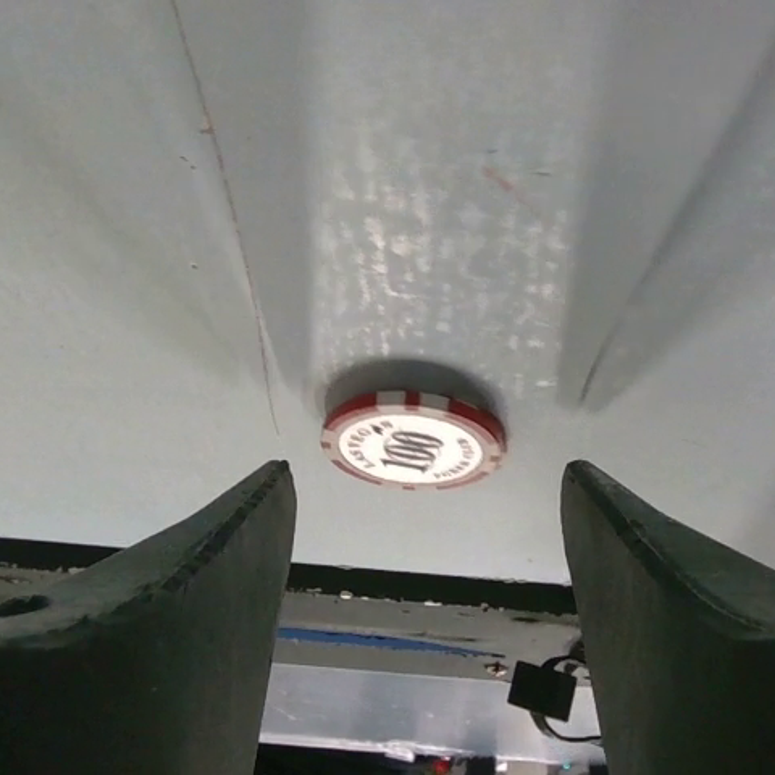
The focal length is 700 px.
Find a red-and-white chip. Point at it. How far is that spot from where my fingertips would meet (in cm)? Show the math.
Where the fingertips would meet: pixel (425, 472), depth ≈ 14.9 cm
Red-and-white chip: pixel (410, 439), depth ≈ 15.4 cm
Ahead = object depth − fingertip depth = 15.4 − 14.9 = 0.5 cm
Right of the fingertips ≈ -0.3 cm
Down from the fingertips ≈ -0.7 cm
Distance = √(ahead² + right² + down²) = √(0.5² + (-0.3)² + (-0.7)²) = 0.9 cm
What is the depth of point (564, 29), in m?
0.08
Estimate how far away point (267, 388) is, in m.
0.15
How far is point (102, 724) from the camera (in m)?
0.06
